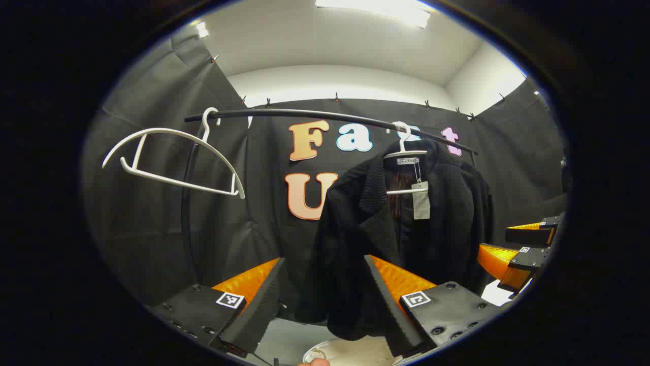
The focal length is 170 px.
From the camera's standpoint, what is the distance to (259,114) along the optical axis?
29.5cm

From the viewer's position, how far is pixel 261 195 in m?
1.041

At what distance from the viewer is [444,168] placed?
272 millimetres

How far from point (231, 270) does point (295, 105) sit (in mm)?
1374

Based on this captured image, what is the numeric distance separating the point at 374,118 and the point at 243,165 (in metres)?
1.029

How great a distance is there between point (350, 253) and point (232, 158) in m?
0.983

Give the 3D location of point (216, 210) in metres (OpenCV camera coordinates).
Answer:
(-0.570, 0.162, 0.710)

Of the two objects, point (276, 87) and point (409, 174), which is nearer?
point (409, 174)

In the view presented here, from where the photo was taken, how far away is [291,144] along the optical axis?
106.1 centimetres

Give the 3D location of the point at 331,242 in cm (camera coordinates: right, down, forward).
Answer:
(1.6, 16.0, 36.6)

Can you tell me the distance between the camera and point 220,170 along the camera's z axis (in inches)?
31.72

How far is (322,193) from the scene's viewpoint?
37.34 inches

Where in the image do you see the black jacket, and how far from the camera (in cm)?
(406, 229), 32.8 cm

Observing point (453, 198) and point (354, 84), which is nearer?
point (453, 198)

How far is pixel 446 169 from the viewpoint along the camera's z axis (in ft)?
0.881

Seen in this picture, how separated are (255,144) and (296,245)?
85.5 centimetres

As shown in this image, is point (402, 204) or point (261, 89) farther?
point (261, 89)

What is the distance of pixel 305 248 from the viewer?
0.919 metres

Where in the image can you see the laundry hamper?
[350, 352]
